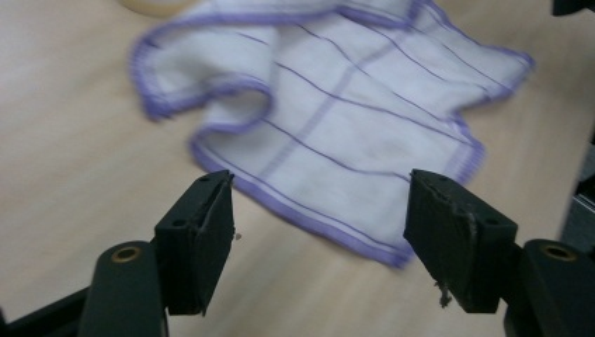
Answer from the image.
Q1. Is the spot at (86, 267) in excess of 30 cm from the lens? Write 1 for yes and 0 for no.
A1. 0

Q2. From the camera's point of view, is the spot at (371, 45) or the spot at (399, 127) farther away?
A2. The spot at (371, 45).

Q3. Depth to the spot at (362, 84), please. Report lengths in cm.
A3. 22.5 cm.

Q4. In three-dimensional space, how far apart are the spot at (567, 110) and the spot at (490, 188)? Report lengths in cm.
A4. 14.2 cm.

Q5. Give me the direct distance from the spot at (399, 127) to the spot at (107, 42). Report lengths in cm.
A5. 20.2 cm.

